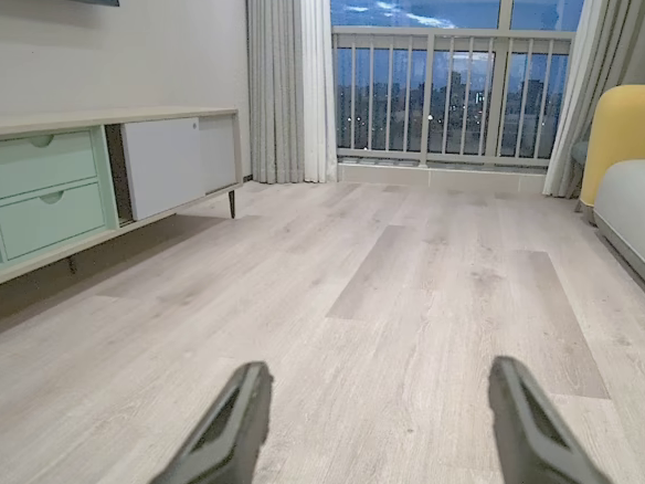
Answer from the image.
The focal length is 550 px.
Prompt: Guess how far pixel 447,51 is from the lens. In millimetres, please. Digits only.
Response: 3997

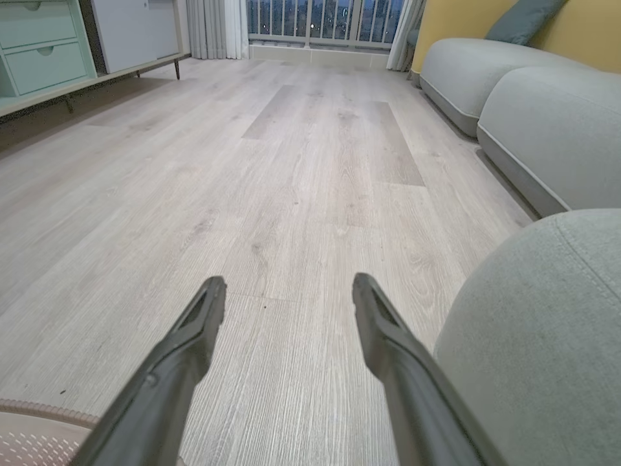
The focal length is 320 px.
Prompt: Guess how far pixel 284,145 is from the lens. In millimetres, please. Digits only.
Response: 1400

